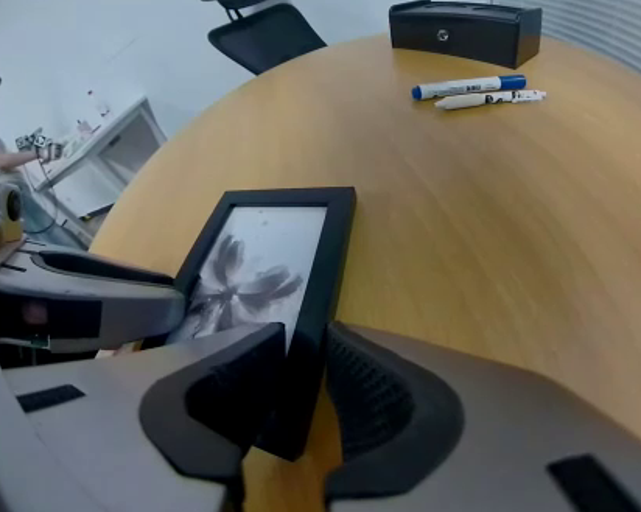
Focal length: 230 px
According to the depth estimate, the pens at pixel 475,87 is 20.1 cm from the camera.
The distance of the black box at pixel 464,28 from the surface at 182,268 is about 48.9 cm.
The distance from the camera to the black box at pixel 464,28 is 23.2 cm.
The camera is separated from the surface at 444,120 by 19.4 cm.
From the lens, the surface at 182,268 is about 16.1 cm away.
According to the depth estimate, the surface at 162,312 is 11.7 cm from the camera.
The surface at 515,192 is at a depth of 13.8 cm.
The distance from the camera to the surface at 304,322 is 13.0 cm.
